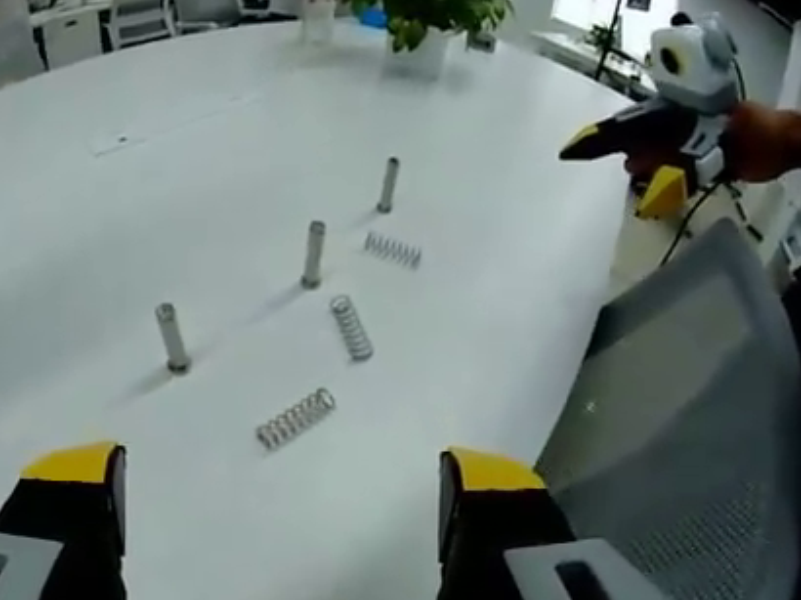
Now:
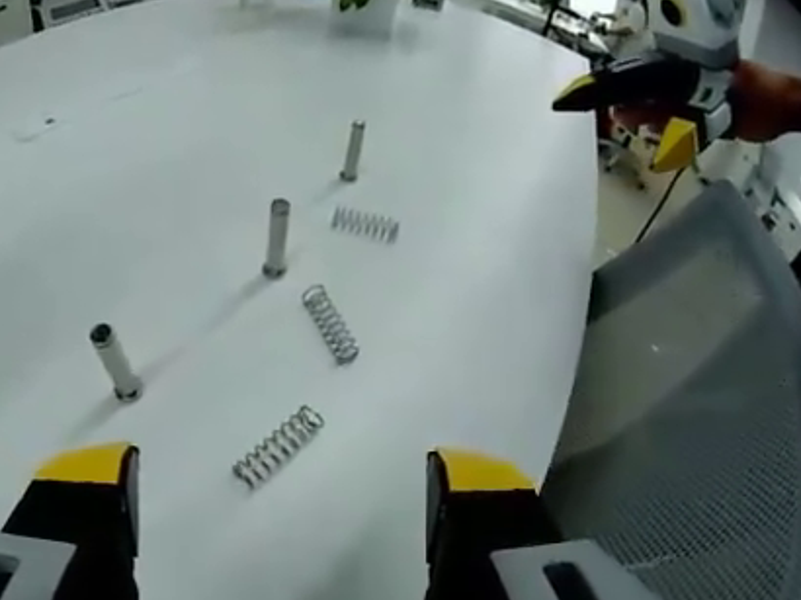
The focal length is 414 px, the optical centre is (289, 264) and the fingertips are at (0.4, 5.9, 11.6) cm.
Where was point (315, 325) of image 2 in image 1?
[338, 328]
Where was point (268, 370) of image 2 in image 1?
[295, 359]
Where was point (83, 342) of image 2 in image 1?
[146, 319]
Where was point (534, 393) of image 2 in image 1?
[526, 405]
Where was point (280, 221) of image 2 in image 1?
[316, 240]
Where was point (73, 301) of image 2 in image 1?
[127, 293]
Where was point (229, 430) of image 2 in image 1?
[257, 401]
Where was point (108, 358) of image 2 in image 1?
[168, 333]
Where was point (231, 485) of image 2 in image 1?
[253, 445]
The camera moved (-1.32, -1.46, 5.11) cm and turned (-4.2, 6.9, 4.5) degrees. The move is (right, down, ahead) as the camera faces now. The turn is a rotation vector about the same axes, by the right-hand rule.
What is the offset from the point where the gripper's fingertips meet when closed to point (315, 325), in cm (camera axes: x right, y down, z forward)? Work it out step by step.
Match in image 1: (338, 328)
Lens distortion: small
Corrected for the turn = (338, 328) rotated by (4.2, -6.9, -4.5) degrees = (291, 295)
Shift in y = 295 - 325 = -30 px
Pixels from centre = 295 - 264 = 31 px
Depth = (focal length · move down - pixels from centre · move ahead) / shift = (414 · (-1.46) - 31 · 5.11) / (-30) = (-604.44 - 158.41) / (-30) = -762.85 / (-30) = 25.4 cm
Right of the camera = (x - centre x) · depth / focal length = (315 - 289) · 25.4 / 414 = 1.6 cm
Down from the camera = (y - centre y) · depth / focal length = (325 - 264) · 25.4 / 414 = 3.7 cm
Offset = (right, down, depth) - fingertips = (1.6, 3.7, 25.4) - (0.4, 5.9, 11.6) = (1.2, -2.2, 13.8) cm
Between the fingers? no
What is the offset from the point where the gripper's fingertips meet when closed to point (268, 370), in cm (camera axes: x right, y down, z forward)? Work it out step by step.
Match in image 1: (295, 359)
Lens distortion: small
Corrected for the turn = (295, 359) rotated by (4.2, -6.9, -4.5) degrees = (251, 329)
Shift in y = 329 - 370 = -41 px
Pixels from centre = 329 - 264 = 65 px
Depth = (focal length · move down - pixels from centre · move ahead) / shift = (414 · (-1.46) - 65 · 5.11) / (-41) = (-604.44 - 332.15) / (-41) = -936.59 / (-41) = 22.8 cm
Right of the camera ≈ -1.2 cm
Down from the camera ≈ 6.0 cm
Offset = (right, down, depth) - fingertips = (-1.2, 6.0, 22.8) - (0.4, 5.9, 11.6) = (-1.6, 0.1, 11.2) cm
Between the fingers? no
